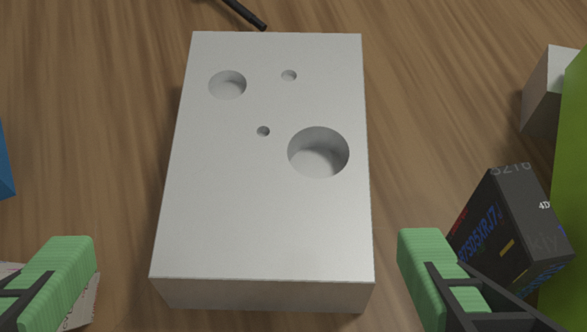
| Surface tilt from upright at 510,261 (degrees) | 0 |
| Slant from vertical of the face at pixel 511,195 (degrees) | 90 |
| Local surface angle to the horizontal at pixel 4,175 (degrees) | 90 |
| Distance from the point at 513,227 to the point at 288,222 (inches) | 3 |
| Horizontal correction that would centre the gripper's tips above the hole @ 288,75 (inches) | 4 |
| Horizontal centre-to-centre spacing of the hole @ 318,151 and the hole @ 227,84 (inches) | 2 |
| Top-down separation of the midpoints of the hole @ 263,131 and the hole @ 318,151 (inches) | 1 |
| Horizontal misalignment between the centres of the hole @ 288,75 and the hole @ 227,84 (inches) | 1 |
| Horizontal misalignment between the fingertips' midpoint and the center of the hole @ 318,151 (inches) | 3 |
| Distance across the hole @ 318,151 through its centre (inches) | 1 |
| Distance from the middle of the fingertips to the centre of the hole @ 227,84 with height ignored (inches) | 4 |
